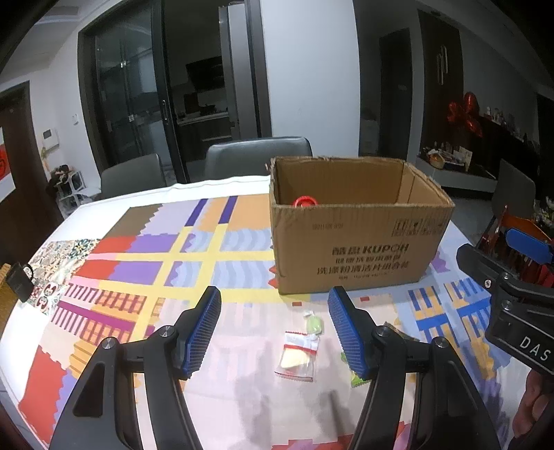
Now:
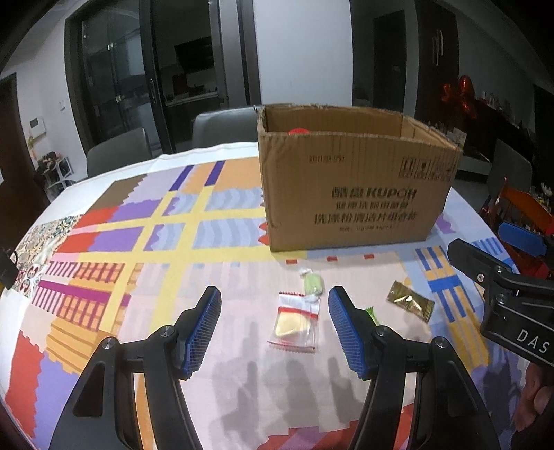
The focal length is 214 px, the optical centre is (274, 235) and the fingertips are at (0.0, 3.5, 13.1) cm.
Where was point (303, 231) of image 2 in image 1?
[307, 280]
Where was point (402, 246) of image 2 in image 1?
[396, 288]
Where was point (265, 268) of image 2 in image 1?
[274, 309]
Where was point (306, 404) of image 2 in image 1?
[304, 421]
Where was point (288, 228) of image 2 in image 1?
[295, 277]
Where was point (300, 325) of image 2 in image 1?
[301, 359]
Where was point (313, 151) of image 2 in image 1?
[316, 220]
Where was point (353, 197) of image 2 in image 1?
[350, 254]
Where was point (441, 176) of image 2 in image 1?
[432, 230]
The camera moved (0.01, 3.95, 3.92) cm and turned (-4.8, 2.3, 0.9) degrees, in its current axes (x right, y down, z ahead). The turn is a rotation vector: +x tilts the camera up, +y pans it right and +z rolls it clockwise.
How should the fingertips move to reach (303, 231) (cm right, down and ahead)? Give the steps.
In image 1: (307, 280)
Lens distortion: small
Without the rotation = (307, 280) rotated by (4.8, -2.3, -0.9) degrees = (298, 261)
Disparity in y = 261 − 231 = 30 px
Pixels from centre = 261 − 235 = 26 px
Depth = (focal length × move down − pixels from centre × move ahead) ÷ disparity = (214 × 3.95 − 26 × 3.92) ÷ 30 = (845.3 − 101.92) ÷ 30 = 743.38 ÷ 30 = 24.8 cm
Right of the camera = (x − centre x) × depth ÷ focal length = (303 − 274) × 24.8 ÷ 214 = 3.4 cm
Down from the camera = (y − centre y) × depth ÷ focal length = (231 − 235) × 24.8 ÷ 214 = -0.5 cm
Offset = (right, down, depth) − fingertips = (3.4, -0.5, 24.8) − (0.0, 3.5, 13.1) = (3.4, -4.0, 11.7) cm
Between the fingers? no
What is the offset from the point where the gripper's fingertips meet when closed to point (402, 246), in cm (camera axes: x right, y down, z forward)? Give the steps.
In image 1: (396, 288)
Lens distortion: too large to triangulate
Depth by eye ≈ 25.8 cm
Right of the camera ≈ 17.9 cm
Down from the camera ≈ 1.5 cm
Offset = (right, down, depth) − fingertips = (17.9, 1.5, 25.8) − (0.0, 3.5, 13.1) = (17.9, -2.0, 12.7) cm
Between the fingers? no
